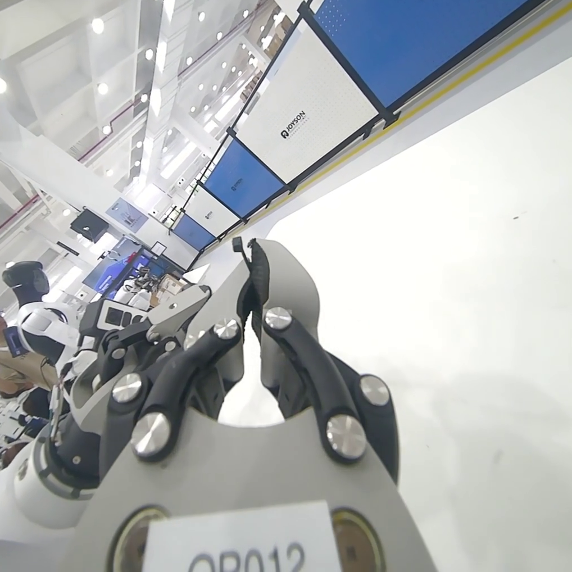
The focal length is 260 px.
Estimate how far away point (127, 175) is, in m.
5.672
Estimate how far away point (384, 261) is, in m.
0.301
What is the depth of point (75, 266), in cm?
503.3
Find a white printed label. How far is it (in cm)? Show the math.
Position in the image: (291, 538)
Edges: (148, 536), (334, 536)
Size in pixels = 334 - 148 = 186 px
True size ≈ 3.3 cm
Depth = focal length * true size / size in pixels = 260 * 3.3 / 186 = 4.6 cm
